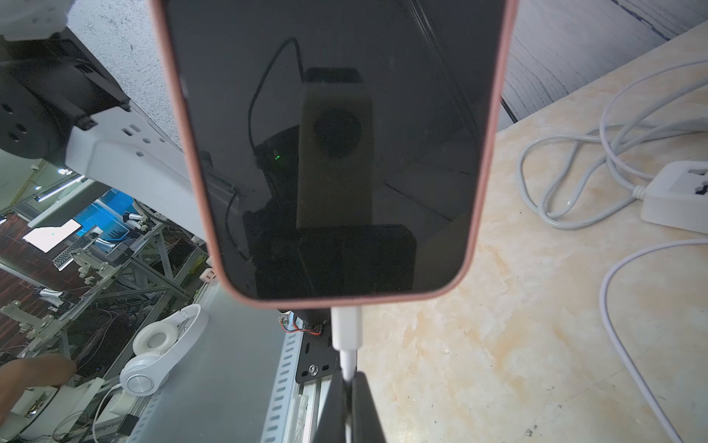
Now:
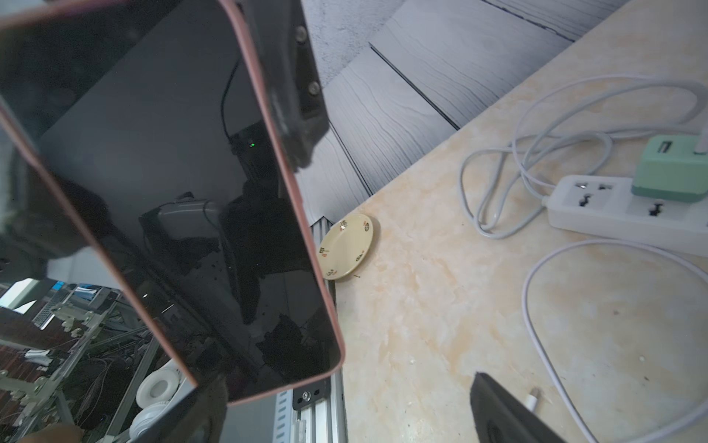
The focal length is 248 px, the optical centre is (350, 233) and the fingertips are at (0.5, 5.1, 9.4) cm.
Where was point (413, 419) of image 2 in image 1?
[442, 416]
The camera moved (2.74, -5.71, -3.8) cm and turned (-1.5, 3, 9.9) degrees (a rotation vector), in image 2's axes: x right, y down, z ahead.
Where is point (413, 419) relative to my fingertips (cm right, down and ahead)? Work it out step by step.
In image 1: (442, 416)
Lens distortion: small
Without the rotation = (442, 416) rotated by (1.5, -3, -9.9) degrees = (454, 386)
Disparity in x = 454 - 413 = 41 px
Pixels from centre = 454 - 350 = 104 px
Depth = (focal length * move right - pixels from centre * move ahead) / disparity = (248 * 2.74 - 104 * (-3.8)) / 41 = (679.52 - (-395.2)) / 41 = 1074.72 / 41 = 26.2 cm
Right of the camera ≈ 6.7 cm
Down from the camera ≈ 18.3 cm
Offset = (right, down, depth) - fingertips = (6.7, 18.3, 26.2) - (0.5, 5.1, 9.4) = (6.2, 13.2, 16.8) cm
If I closed now, would that point be between the fingertips? no
